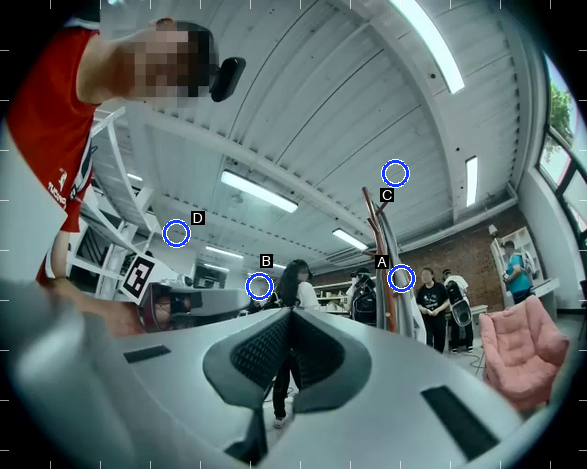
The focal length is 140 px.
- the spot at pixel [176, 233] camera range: 378 cm
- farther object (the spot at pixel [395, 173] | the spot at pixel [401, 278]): the spot at pixel [395, 173]
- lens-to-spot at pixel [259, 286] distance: 507 cm
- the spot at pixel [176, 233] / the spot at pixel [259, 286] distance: 351 cm
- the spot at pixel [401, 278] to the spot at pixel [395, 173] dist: 200 cm
